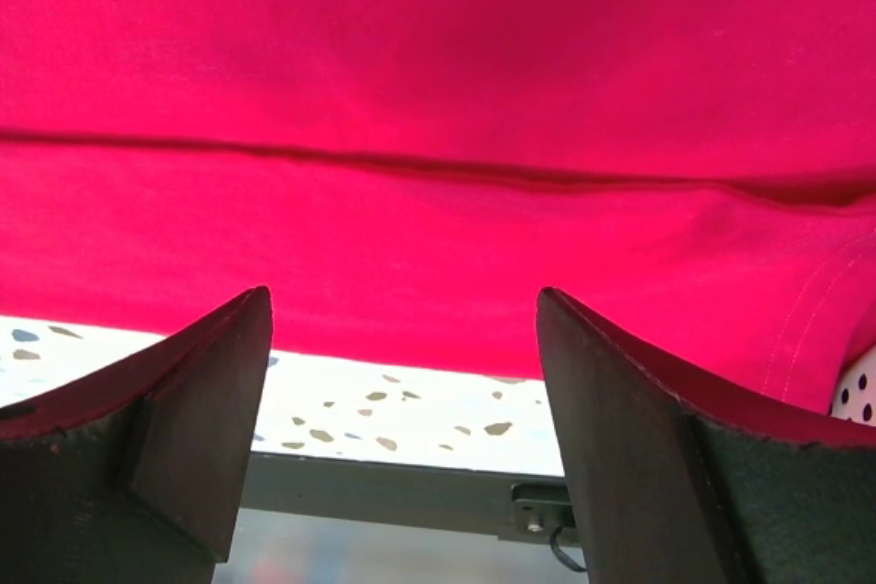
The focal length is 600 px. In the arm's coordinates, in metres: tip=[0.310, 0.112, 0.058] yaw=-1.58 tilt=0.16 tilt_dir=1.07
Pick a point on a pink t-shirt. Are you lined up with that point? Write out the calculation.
Pink t-shirt: pixel (404, 91)
Going straight down, the gripper lands at: (427, 169)
Error right in the picture ≈ -0.007 m
Error up in the picture ≈ 0.028 m
Picture right, in the arm's axes = (cos(yaw), sin(yaw)) = (cos(-1.58), sin(-1.58)) = (-0.009, -1.000)
Picture up, in the arm's axes = (-sin(yaw), cos(yaw)) = (1.000, -0.009)
Move = error right * picture right + error up * picture up = -0.007 * (-0.009, -1.000) + 0.028 * (1.000, -0.009) = (0.028, 0.007) m
Target = tip + move = (0.310, 0.112) + (0.028, 0.007) = (0.338, 0.119) m
Length of the move = sqrt(0.028^2 + 0.007^2) = 0.029 m
Lined up (within 0.02 m)? 0.029 >= 0.02, so no
